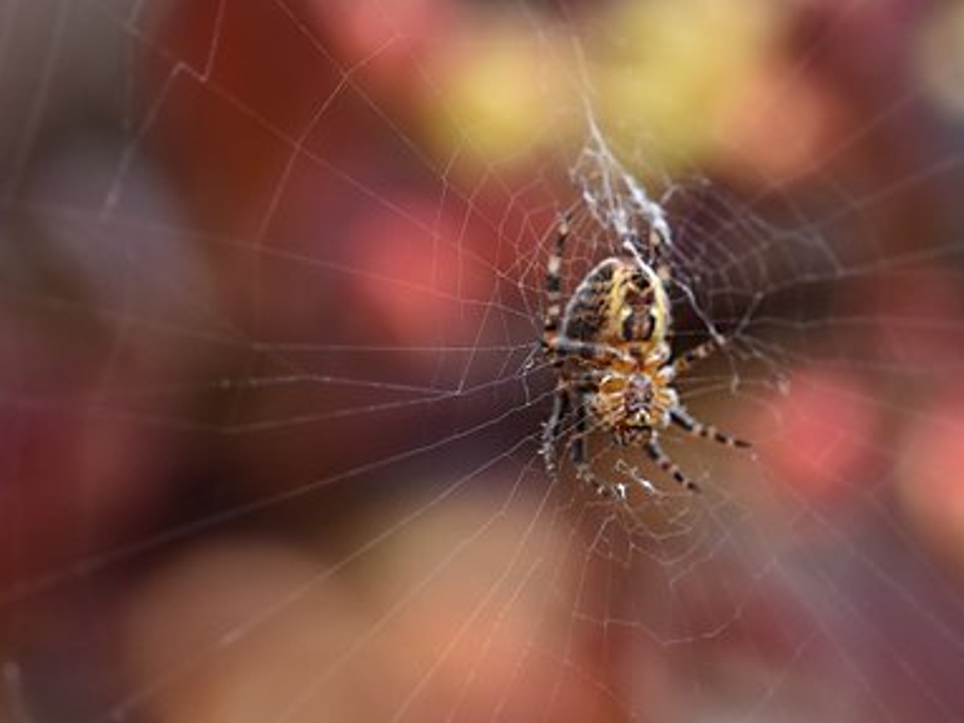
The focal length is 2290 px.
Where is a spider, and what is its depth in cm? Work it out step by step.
Position in the image: (617, 361)
Edges: (570, 212), (622, 497)
Span in the image = sqrt((622 - 570)**2 + (497 - 212)**2) = 290 px
Physical span ~ 2.1 cm
Depth = focal length * physical span / span in the image = 2290 * 2.1 / 290 = 16.6 cm
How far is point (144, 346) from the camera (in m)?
0.122
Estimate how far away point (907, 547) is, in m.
0.153
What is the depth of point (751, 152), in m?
0.141
